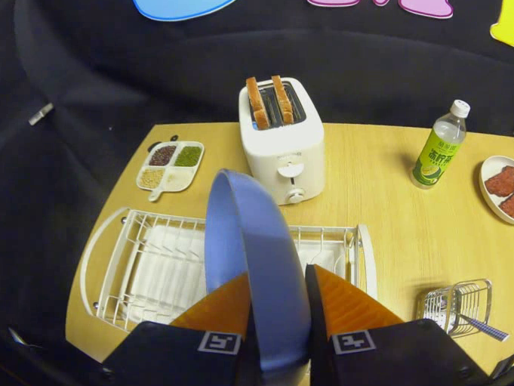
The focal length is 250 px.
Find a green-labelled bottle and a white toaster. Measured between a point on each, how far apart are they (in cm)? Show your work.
Green-labelled bottle: at (441, 146), depth ~ 36.2 cm
White toaster: at (284, 152), depth ~ 33.9 cm
Offset across the image ~ 26.3 cm
Depth offset = 36.2 - 33.9 = 2.3 cm
Straight-line distance = sqrt(offset across the image**2 + depth offset**2) = sqrt(26.3**2 + 2.3**2) = 26.4 cm
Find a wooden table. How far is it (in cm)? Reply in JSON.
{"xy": [404, 229], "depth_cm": 38.6}
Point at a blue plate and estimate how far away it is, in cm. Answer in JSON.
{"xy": [253, 244], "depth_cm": 9.8}
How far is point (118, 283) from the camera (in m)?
0.324
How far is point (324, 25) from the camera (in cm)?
44.2
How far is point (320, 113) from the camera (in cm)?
65.2
